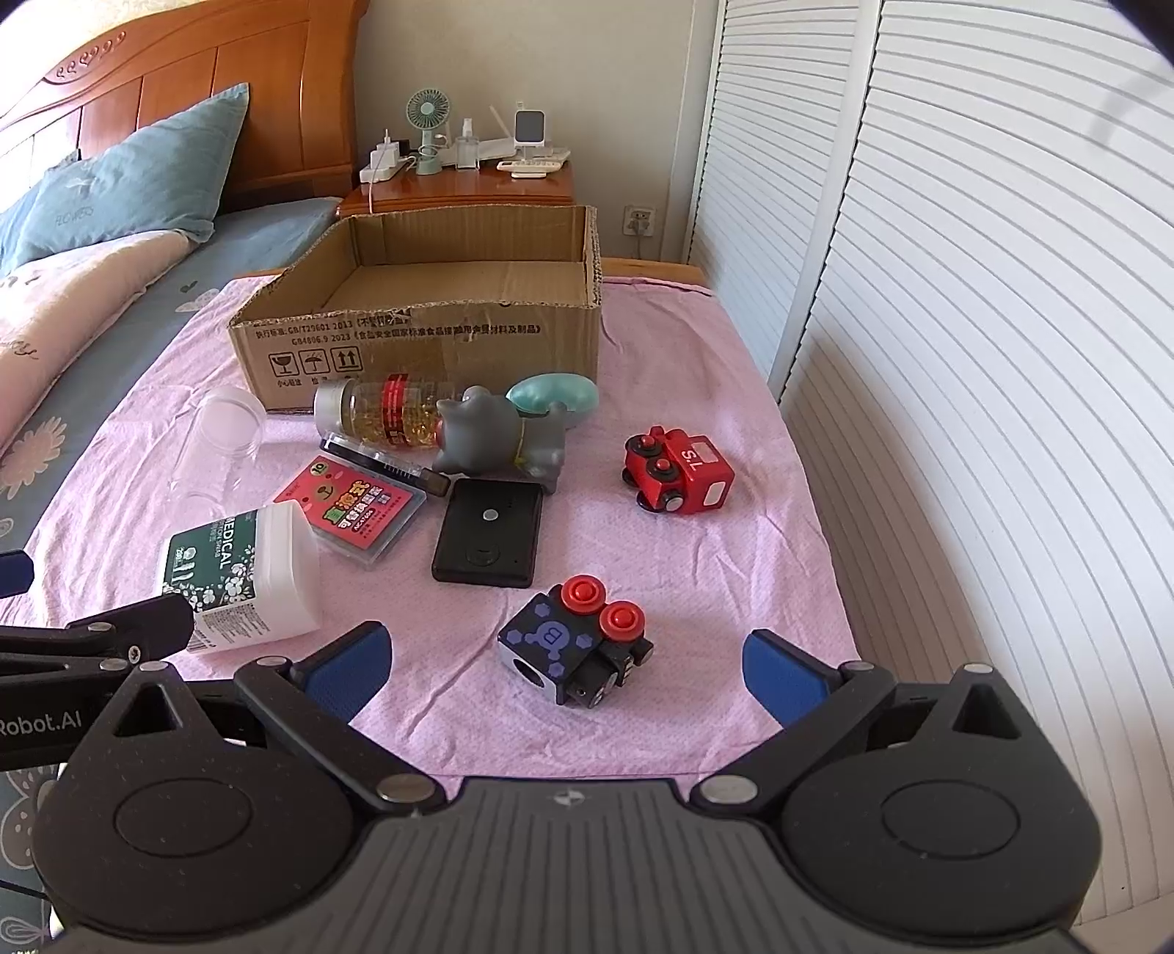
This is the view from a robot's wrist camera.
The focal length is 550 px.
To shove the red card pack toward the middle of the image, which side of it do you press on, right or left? Left.
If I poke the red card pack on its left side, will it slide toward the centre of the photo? Yes.
